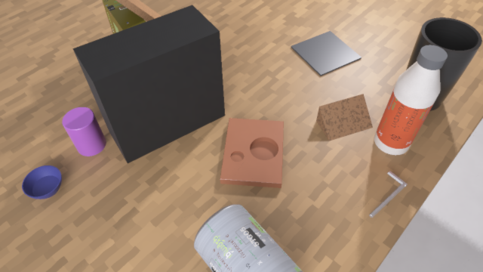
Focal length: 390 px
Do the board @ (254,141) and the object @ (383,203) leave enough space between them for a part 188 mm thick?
no
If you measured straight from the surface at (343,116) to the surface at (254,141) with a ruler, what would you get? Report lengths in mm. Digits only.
141
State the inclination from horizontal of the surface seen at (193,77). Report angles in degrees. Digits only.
90
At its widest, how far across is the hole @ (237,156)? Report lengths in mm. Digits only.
19
